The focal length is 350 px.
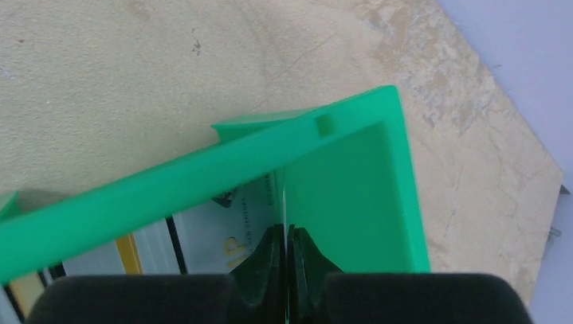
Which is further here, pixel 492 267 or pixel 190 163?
pixel 492 267

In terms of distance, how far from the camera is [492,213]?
31.9cm

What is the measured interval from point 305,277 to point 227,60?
0.119 meters

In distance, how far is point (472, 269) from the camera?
1.001 feet

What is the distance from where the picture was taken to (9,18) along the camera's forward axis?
12.2 centimetres

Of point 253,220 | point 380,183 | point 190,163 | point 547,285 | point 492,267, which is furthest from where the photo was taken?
point 547,285

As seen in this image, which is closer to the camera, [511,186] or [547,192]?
[511,186]

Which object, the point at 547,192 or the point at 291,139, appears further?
the point at 547,192

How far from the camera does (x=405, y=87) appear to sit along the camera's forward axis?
24.1cm

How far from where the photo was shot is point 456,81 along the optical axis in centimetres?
27.5

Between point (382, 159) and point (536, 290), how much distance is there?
44.2cm

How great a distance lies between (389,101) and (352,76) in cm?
10.8

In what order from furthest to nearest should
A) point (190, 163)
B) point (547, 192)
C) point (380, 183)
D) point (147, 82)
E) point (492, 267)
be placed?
point (547, 192) > point (492, 267) > point (147, 82) > point (380, 183) > point (190, 163)

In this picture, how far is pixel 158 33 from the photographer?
0.490 feet

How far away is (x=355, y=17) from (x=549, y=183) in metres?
0.331

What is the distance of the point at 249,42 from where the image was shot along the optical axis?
0.173 meters

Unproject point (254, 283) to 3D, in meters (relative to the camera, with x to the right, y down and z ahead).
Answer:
(-0.007, 0.028, 0.080)

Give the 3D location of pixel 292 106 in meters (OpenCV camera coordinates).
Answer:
(0.003, -0.031, 0.190)

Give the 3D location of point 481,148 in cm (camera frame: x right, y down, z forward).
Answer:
(17.3, -1.2, 30.1)

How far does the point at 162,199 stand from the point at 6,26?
0.326 feet

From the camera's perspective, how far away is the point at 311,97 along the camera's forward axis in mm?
196

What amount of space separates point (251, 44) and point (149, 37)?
4.9 cm

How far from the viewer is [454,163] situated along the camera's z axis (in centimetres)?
28.0
